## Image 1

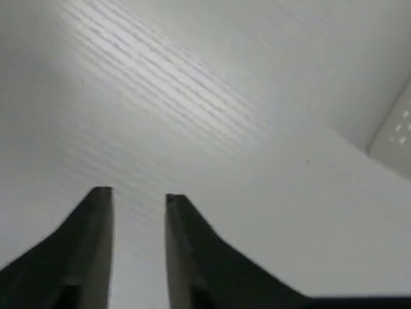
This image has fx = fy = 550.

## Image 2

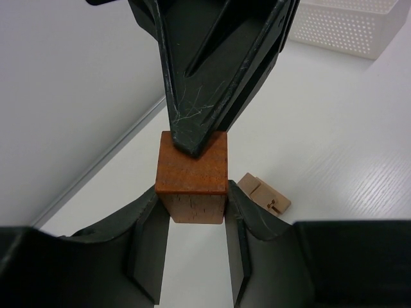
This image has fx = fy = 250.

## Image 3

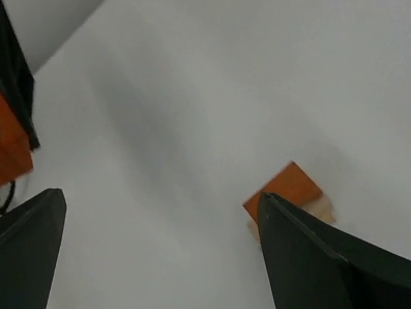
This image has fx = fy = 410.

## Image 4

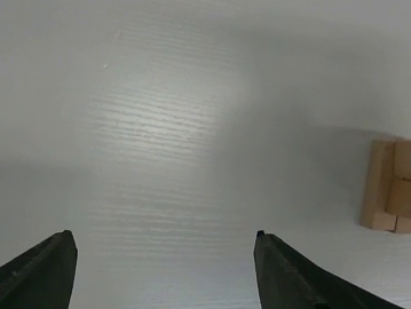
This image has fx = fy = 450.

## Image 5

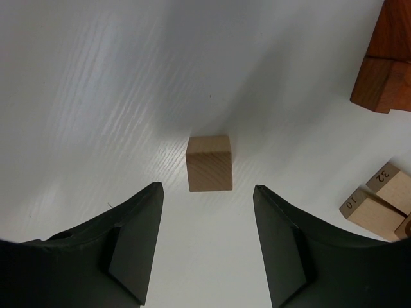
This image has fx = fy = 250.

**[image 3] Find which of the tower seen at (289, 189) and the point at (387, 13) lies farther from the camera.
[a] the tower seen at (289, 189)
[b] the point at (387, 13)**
[b]

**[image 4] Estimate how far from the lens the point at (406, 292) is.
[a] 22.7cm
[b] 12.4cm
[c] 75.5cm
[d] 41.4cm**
[d]

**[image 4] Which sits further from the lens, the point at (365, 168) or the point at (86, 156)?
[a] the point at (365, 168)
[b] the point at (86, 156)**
[a]

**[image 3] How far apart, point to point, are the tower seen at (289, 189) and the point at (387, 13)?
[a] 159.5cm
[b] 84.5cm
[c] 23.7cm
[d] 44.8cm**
[c]

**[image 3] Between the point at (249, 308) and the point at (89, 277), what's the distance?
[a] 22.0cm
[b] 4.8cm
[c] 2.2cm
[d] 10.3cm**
[a]

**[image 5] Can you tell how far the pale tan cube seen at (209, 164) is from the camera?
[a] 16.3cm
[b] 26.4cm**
[a]

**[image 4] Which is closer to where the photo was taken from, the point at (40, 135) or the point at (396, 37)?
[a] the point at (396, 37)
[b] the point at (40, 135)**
[b]

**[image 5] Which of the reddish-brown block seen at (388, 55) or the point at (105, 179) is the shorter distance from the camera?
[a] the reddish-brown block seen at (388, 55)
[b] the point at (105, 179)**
[a]

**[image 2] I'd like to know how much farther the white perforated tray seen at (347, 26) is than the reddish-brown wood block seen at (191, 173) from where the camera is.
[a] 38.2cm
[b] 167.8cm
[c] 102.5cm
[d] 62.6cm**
[a]

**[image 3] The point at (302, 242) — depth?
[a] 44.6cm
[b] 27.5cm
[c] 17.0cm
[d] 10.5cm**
[d]

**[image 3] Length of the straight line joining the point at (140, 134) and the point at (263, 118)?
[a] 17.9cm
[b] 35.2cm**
[a]

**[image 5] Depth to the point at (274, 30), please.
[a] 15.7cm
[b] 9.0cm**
[a]

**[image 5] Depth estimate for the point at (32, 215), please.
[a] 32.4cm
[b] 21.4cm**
[b]

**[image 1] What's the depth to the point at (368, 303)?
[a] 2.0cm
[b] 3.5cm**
[b]

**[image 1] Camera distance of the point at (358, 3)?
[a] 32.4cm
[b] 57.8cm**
[a]

